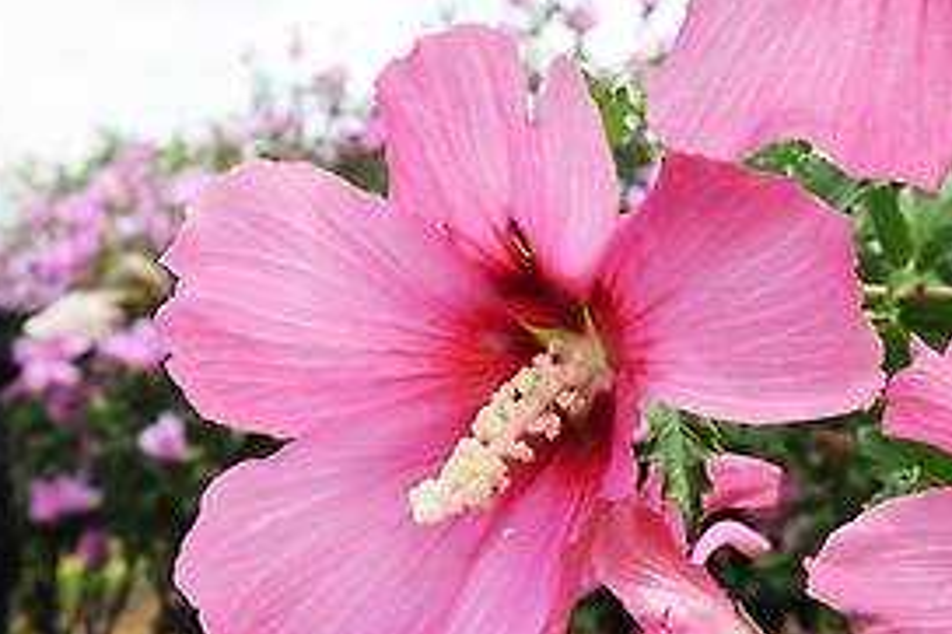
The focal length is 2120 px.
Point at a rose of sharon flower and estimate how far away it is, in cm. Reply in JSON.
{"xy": [470, 380], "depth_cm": 26.4}
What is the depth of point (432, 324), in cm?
26.1
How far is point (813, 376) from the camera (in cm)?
24.3
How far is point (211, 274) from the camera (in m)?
0.26
